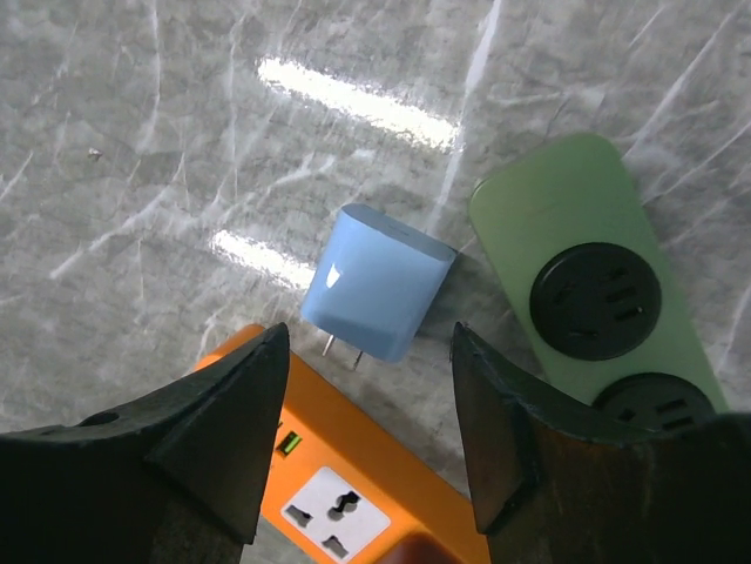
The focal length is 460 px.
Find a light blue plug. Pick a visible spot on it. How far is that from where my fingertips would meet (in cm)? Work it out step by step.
Where the fingertips would meet: at (367, 337), depth ≈ 14.9 cm
Light blue plug: at (378, 282), depth ≈ 15.4 cm
Ahead = object depth − fingertip depth = 15.4 − 14.9 = 0.5 cm
Right of the fingertips ≈ 0.3 cm
Down from the fingertips ≈ -1.7 cm
Distance = √(ahead² + right² + down²) = √(0.5² + 0.3² + (-1.7)²) = 1.8 cm
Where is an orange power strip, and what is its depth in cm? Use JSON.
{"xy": [393, 452], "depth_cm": 19.1}
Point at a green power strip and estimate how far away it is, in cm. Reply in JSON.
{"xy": [587, 264], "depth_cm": 13.5}
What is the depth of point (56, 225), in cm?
21.1
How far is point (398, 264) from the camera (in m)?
0.151
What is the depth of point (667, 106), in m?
0.147
